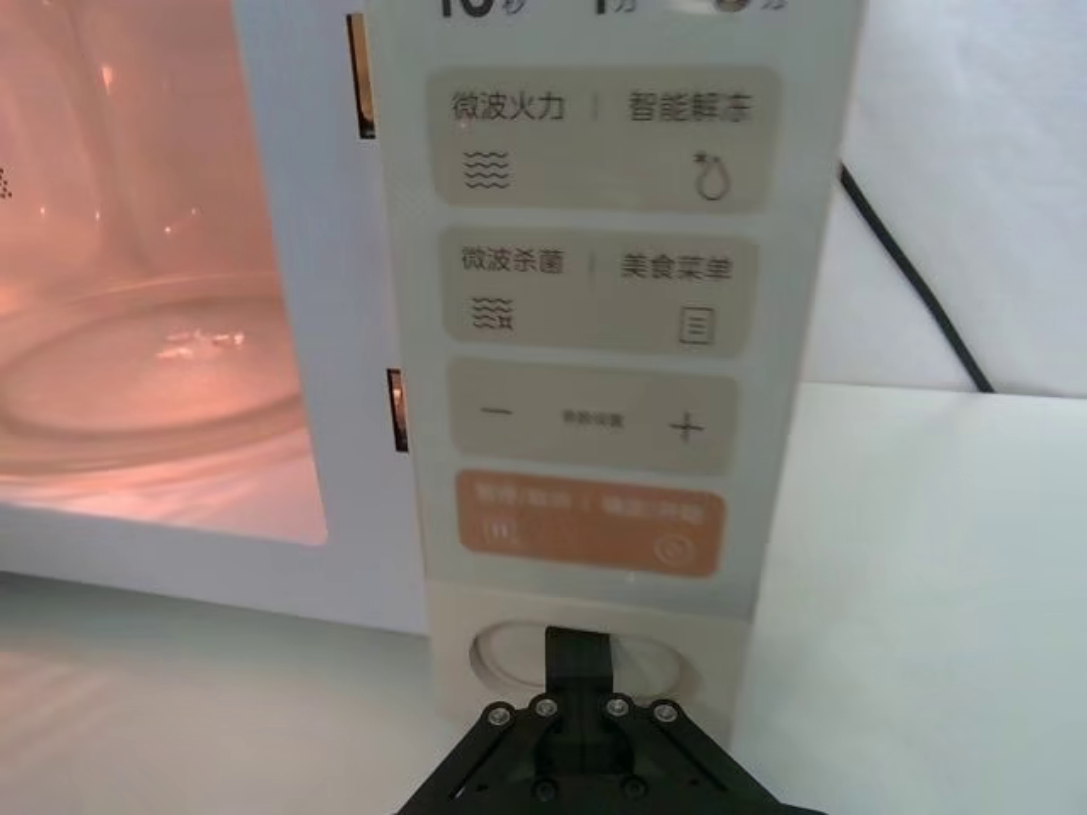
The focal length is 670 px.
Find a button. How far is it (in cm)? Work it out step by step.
Location: (632, 420)
Endpoints: (451, 405), (734, 428)
Span in pixels = √((734 − 451)² + (428 − 405)²) = 284 px
Real span ≈ 5.9 cm
Distance = focal length × real span / span in pixels = 670 × 5.9 / 284 = 13.9 cm
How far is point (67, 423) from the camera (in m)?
0.263
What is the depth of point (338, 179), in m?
0.126
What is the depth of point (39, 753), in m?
0.197
